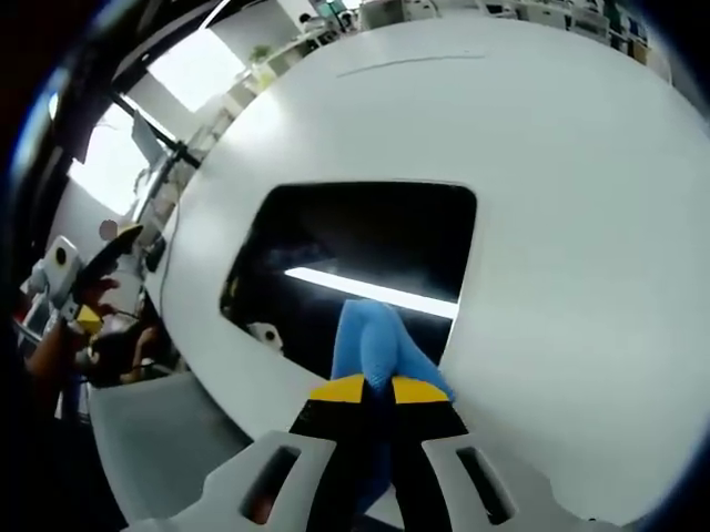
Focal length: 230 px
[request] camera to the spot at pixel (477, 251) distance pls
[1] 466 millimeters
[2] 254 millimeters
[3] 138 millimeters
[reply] [3]
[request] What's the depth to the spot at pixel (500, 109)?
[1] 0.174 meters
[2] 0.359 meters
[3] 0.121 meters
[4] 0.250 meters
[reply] [1]
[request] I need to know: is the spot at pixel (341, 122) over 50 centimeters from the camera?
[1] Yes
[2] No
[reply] [2]
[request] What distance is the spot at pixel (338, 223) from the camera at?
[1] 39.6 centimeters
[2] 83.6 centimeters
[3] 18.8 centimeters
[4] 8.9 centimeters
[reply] [3]
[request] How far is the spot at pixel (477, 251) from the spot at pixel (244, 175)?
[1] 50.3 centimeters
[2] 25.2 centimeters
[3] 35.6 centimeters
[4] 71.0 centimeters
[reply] [3]
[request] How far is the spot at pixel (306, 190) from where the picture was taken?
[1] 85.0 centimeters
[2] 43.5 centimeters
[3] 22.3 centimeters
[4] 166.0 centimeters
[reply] [3]
